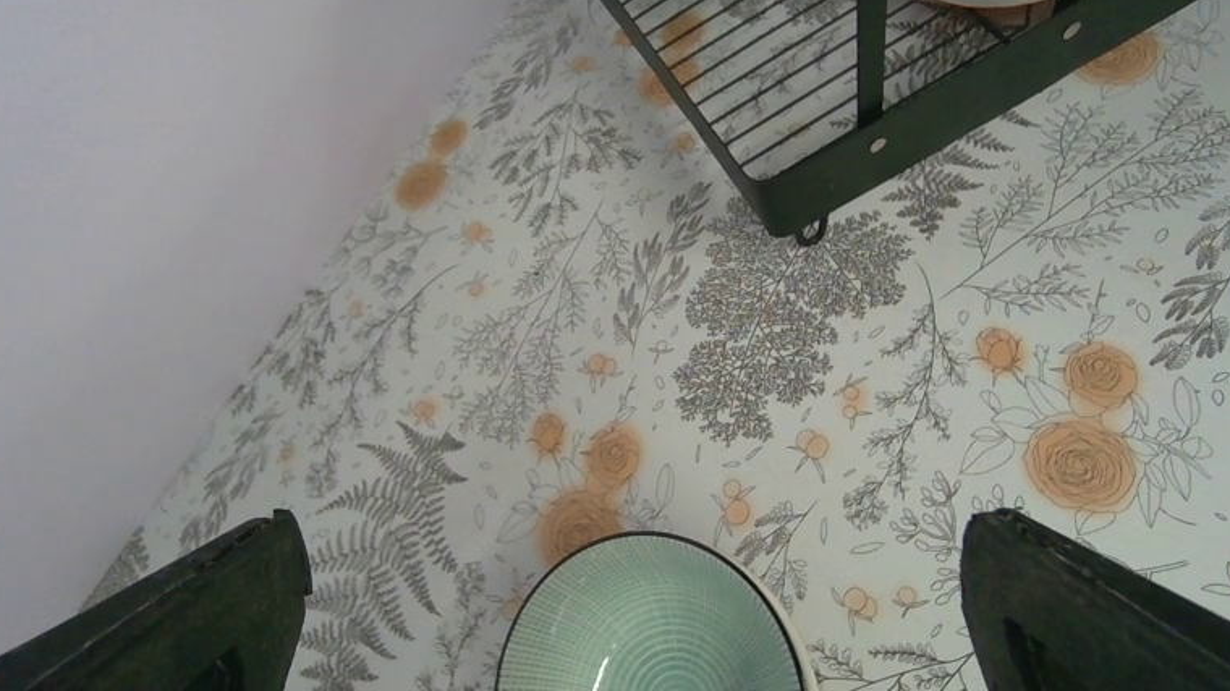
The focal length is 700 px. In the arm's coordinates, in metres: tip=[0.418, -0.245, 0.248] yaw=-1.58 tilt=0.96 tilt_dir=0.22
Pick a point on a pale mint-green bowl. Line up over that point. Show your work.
Pale mint-green bowl: pixel (649, 617)
Going straight down, the gripper lands at: (784, 620)
Error right in the picture ≈ -0.057 m
Error up in the picture ≈ 0.004 m
Picture right, in the arm's axes = (cos(yaw), sin(yaw)) = (cos(-1.58), sin(-1.58)) = (-0.009, -1.000)
Picture up, in the arm's axes = (-sin(yaw), cos(yaw)) = (1.000, -0.009)
Move = error right × picture right + error up × picture up = -0.057 × (-0.009, -1.000) + 0.004 × (1.000, -0.009) = (0.005, 0.057) m
Target = tip + move = (0.418, -0.245) + (0.005, 0.057) = (0.423, -0.188) m
Distance to move = √(0.005² + 0.057²) = 0.057 m
Lined up before moving (within 0.02 m)? 0.057 ≥ 0.02, so no
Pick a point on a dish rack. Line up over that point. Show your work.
Dish rack: pixel (829, 75)
Going straight down, the gripper lands at: (784, 620)
Error right in the picture ≈ 0.050 m
Error up in the picture ≈ 0.291 m
Picture right, in the arm's axes = (cos(yaw), sin(yaw)) = (cos(-1.58), sin(-1.58)) = (-0.009, -1.000)
Picture up, in the arm's axes = (-sin(yaw), cos(yaw)) = (1.000, -0.009)
Move = error right × picture right + error up × picture up = 0.050 × (-0.009, -1.000) + 0.291 × (1.000, -0.009) = (0.291, -0.053) m
Target = tip + move = (0.418, -0.245) + (0.291, -0.053) = (0.709, -0.298) m
Distance to move = √(0.291² + (-0.053)²) = 0.296 m
Lined up before moving (within 0.02 m)? 0.296 ≥ 0.02, so no
